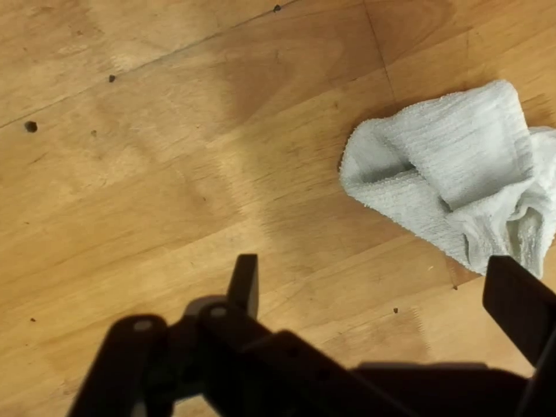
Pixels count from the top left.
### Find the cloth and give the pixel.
460,156

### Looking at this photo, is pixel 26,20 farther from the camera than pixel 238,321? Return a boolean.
true

